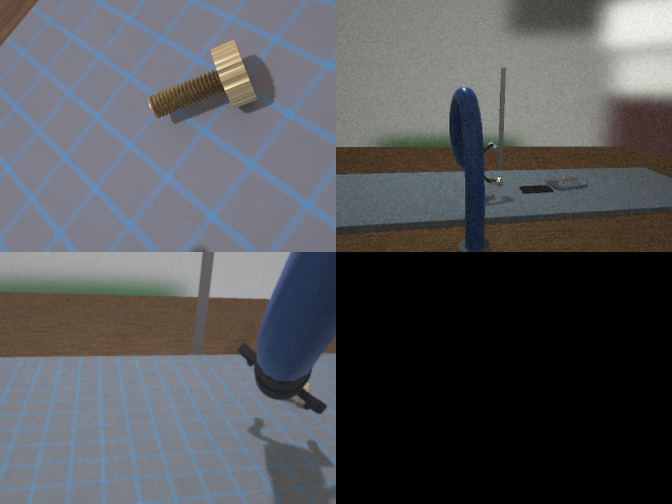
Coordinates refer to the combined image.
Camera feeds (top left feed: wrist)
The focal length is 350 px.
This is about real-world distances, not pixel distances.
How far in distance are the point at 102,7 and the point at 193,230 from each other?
0.201m

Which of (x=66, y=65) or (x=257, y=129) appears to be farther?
(x=66, y=65)

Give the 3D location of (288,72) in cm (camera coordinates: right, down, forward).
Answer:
(7.5, -3.3, 21.6)

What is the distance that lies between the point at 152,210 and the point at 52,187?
0.270 feet

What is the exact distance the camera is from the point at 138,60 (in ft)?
0.874

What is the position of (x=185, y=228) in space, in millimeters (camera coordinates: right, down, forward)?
(10, 61, 208)

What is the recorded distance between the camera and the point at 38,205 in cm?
25.6

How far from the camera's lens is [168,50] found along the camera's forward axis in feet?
0.847

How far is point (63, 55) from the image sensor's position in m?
0.300

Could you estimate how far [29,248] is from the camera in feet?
0.809

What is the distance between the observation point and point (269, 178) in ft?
0.652

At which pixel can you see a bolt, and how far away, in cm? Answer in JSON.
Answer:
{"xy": [209, 84], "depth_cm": 20.7}

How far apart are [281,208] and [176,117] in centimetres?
8.9

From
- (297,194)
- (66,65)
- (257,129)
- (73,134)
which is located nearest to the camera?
(297,194)

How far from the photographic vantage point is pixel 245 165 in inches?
8.14

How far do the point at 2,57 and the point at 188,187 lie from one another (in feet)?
0.739

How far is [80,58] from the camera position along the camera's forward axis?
0.953 ft
